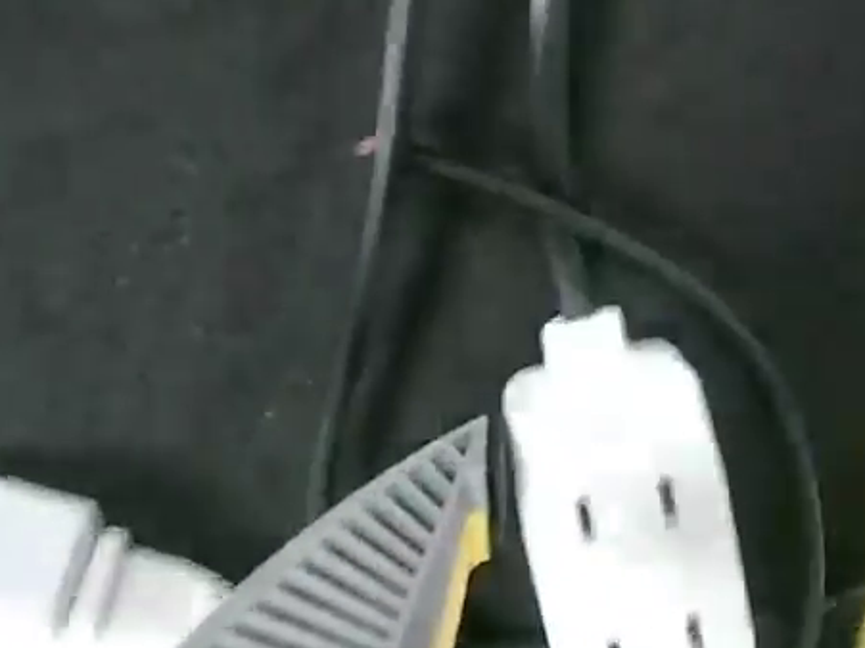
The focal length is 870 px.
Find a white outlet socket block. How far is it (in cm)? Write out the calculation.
Position in the image: (630, 539)
Edge pixels: (521, 530), (726, 487)
Apparent size = √((726 - 521)² + (530 - 487)²) = 209 px
Physical size ≈ 3.0 cm
Distance = focal length × physical size / apparent size = 870 × 3.0 / 209 = 12.5 cm
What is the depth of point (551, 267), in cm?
12.6
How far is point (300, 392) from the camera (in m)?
0.128
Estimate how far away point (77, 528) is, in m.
0.129
